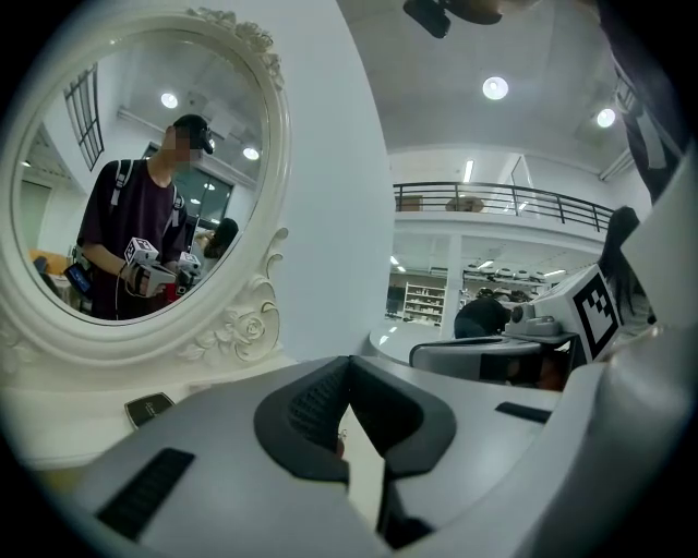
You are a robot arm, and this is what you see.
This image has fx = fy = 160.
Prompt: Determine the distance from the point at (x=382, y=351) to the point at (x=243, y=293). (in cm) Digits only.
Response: 76.8

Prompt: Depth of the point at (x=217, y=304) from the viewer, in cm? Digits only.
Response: 24.0

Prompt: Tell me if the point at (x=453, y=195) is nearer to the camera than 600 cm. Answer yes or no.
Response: Yes

